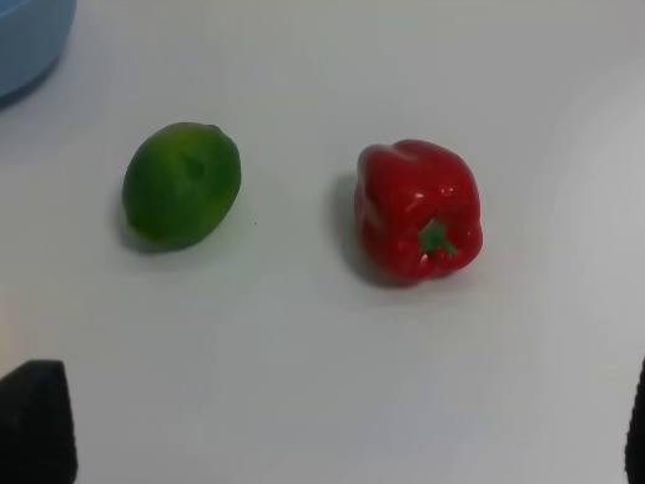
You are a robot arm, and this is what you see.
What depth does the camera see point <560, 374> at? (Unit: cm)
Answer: 41.2 centimetres.
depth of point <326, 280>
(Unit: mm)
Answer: 457 millimetres.
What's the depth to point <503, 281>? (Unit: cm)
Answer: 45.2 centimetres.
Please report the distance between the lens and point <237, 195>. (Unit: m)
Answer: 0.502 metres.
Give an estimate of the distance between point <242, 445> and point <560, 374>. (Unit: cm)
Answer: 17.6 centimetres.
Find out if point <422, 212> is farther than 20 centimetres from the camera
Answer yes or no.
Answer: Yes.
